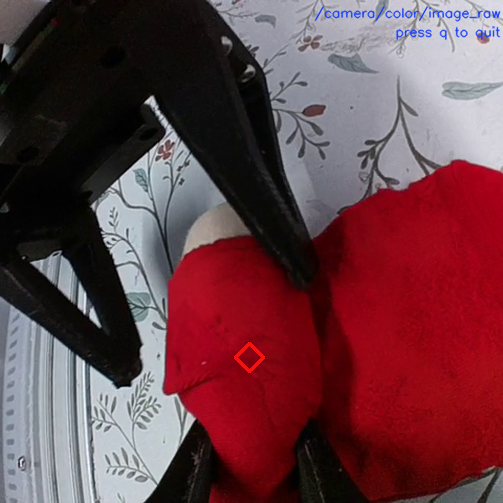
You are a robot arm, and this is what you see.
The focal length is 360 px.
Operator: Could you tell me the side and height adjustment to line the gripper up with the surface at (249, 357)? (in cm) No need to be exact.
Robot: 0 cm left, then 3 cm up.
